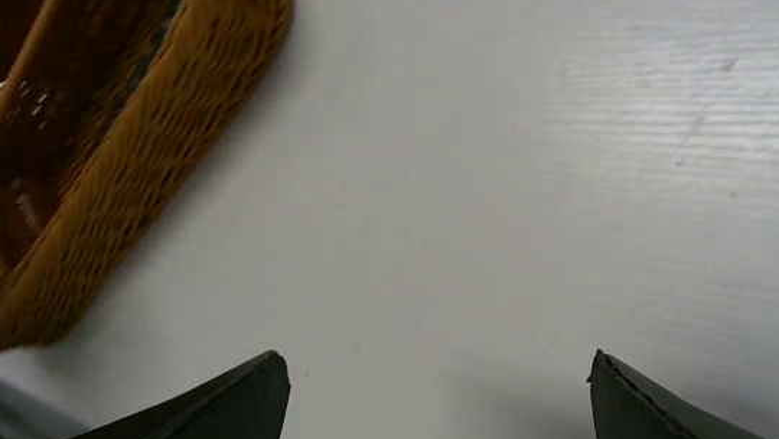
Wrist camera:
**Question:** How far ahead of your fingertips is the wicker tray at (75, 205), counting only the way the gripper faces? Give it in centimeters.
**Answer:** 16.7

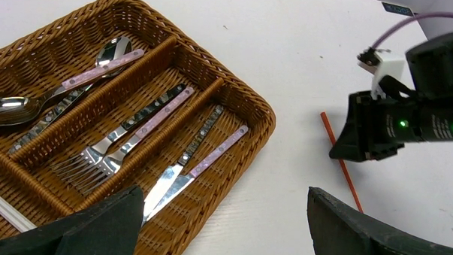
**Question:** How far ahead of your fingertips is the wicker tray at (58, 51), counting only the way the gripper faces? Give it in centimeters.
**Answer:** 26.3

